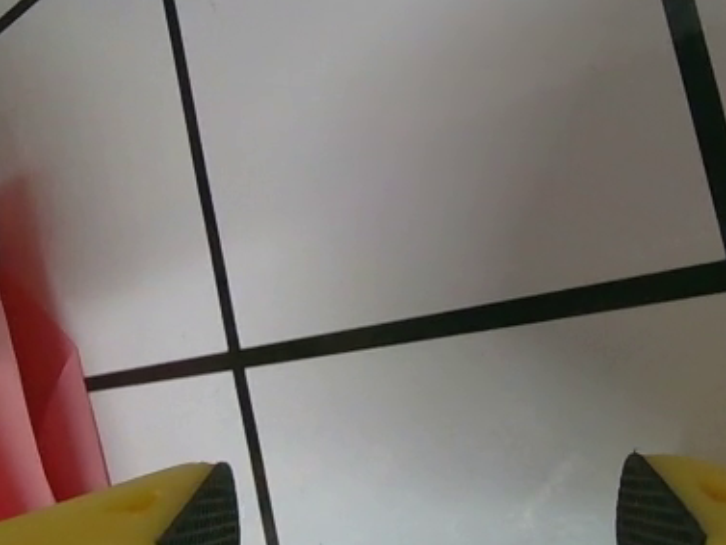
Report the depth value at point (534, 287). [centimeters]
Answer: 10.9cm
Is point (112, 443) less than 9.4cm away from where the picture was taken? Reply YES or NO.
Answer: NO
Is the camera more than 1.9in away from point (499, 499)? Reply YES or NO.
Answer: YES
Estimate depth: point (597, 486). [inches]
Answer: 4.2in
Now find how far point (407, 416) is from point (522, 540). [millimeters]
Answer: 26mm
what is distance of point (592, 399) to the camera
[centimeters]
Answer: 10.6cm
